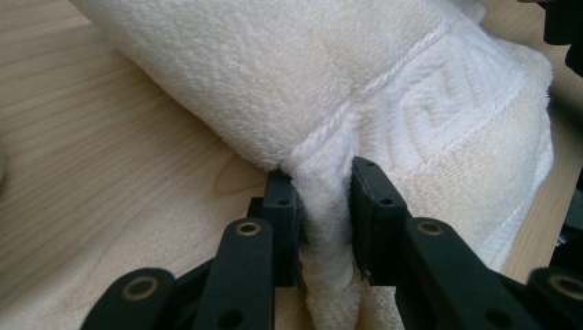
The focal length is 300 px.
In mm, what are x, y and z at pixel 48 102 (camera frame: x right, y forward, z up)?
(-92, 112, 24)

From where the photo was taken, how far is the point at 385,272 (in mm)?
80

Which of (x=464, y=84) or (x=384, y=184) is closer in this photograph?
(x=384, y=184)

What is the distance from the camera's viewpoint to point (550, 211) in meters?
0.17

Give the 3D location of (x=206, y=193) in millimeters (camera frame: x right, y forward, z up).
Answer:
(-32, 114, -11)

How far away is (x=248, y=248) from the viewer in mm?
64

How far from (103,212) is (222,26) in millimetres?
73

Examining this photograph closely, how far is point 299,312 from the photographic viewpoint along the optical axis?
0.285 feet

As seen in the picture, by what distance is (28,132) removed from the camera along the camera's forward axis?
0.345 feet

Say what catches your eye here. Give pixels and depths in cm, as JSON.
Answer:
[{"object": "towel", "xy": [310, 68], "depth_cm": 9.0}]

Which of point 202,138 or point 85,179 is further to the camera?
point 202,138

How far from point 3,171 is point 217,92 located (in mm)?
77

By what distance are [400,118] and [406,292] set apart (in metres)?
0.06

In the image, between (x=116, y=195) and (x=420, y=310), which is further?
(x=116, y=195)

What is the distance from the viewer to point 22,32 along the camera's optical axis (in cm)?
12.3

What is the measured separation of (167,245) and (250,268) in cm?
5.6

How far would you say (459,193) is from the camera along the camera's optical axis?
0.352ft

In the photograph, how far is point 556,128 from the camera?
205 millimetres
